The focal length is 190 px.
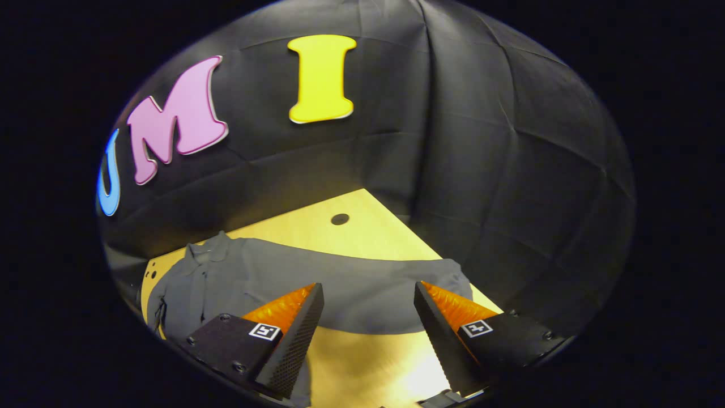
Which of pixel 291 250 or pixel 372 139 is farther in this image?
pixel 372 139

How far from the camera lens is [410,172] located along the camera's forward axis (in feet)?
2.036

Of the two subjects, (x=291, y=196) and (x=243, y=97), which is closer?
(x=243, y=97)

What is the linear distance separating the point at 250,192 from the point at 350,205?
12.26 inches

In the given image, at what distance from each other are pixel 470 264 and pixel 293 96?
0.794m

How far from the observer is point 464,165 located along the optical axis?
0.461 m

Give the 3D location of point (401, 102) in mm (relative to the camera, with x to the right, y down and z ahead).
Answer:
(122, -382, 480)

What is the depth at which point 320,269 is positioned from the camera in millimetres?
345

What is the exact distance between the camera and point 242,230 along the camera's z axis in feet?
1.650

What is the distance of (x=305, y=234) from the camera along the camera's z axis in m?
0.457

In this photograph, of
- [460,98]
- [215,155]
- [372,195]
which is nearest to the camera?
[215,155]

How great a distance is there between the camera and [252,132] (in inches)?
13.90

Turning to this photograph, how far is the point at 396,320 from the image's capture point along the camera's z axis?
0.748 feet

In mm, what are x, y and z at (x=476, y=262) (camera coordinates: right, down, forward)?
(389, 208, 521)

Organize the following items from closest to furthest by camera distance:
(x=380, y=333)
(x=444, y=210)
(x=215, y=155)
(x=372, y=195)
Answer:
(x=380, y=333) < (x=215, y=155) < (x=444, y=210) < (x=372, y=195)

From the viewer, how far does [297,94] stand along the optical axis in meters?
0.344

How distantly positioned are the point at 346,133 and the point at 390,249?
0.373 m

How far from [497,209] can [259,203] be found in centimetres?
71.7

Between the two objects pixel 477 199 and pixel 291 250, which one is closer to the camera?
pixel 291 250

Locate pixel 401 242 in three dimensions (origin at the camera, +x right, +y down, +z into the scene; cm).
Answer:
(8.5, 8.6, 40.0)

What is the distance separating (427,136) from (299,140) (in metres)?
0.404

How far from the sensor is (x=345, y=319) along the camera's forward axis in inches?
9.47

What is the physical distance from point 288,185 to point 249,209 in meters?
0.159
